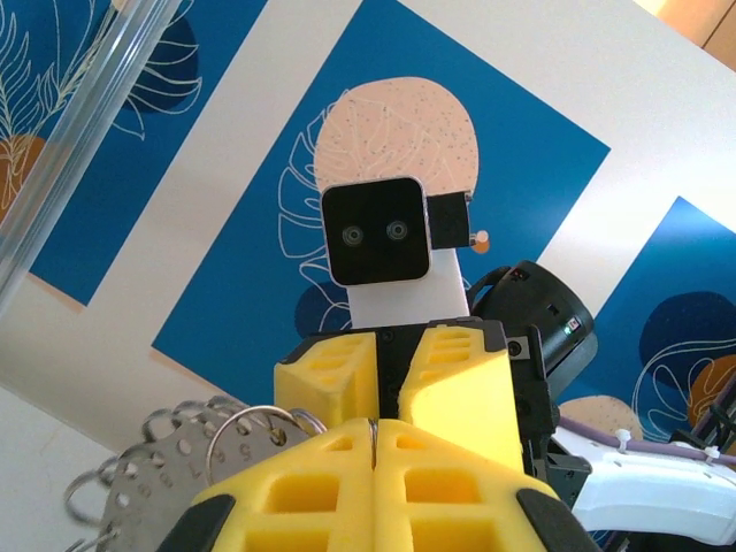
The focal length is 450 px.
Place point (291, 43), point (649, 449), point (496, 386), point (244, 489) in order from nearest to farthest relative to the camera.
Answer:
1. point (244, 489)
2. point (496, 386)
3. point (649, 449)
4. point (291, 43)

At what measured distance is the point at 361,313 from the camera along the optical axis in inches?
7.73

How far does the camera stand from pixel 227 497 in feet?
0.21

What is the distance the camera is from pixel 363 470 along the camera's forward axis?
0.230 ft

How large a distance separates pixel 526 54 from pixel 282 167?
38.6cm

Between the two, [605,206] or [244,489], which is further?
[605,206]

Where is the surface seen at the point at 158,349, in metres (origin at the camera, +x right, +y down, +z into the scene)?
(-0.318, 0.111, 0.679)

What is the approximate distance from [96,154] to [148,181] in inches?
3.33

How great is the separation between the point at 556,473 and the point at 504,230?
0.45 m

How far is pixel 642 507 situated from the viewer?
0.31 metres

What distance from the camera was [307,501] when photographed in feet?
0.24

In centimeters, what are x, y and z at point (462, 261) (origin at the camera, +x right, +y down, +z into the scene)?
(14.0, -2.0, 67.2)

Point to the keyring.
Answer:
(236,428)

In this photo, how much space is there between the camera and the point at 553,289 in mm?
240

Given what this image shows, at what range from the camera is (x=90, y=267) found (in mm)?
666

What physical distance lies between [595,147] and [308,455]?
2.328ft

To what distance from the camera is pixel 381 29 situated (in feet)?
2.10

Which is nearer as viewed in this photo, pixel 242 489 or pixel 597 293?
pixel 242 489
